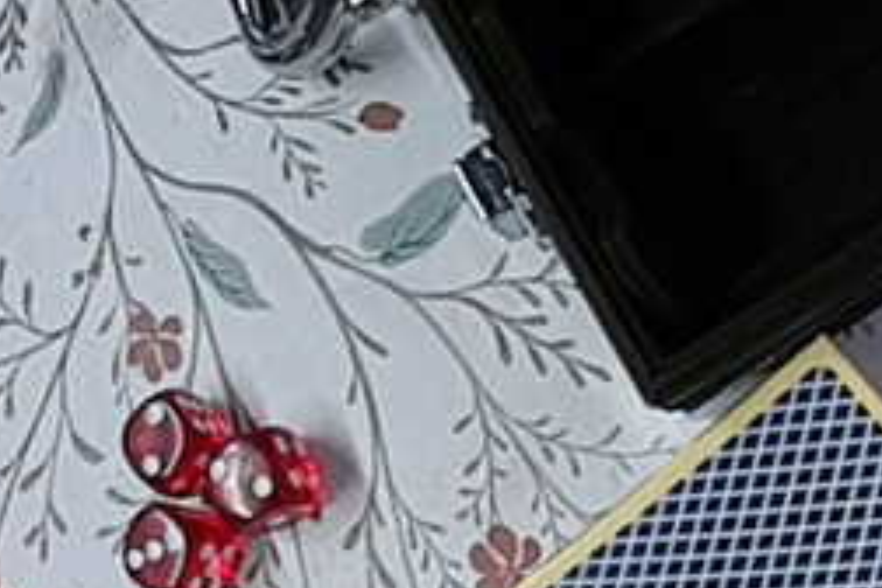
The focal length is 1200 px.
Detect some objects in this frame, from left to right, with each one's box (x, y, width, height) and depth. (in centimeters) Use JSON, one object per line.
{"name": "red dice", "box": [122, 392, 116, 105], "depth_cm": 20.8}
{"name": "red dice", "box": [210, 427, 122, 105], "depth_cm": 20.0}

